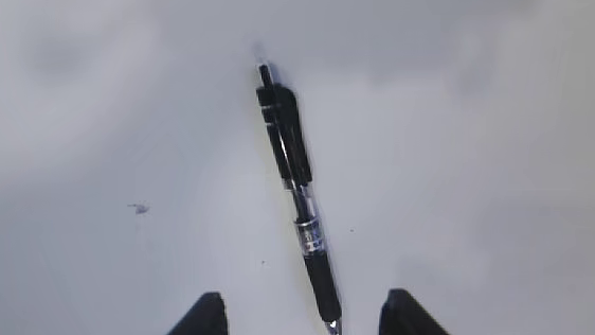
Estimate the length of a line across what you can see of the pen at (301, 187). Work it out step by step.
Physical size ≈ 13.6 cm
Endpoints: (267, 66), (341, 325)
Size in pixels = √((341 − 267)² + (325 − 66)²) = 269 px
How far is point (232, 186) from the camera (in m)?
0.244
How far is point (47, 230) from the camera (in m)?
0.238
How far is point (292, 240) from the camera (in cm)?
25.7
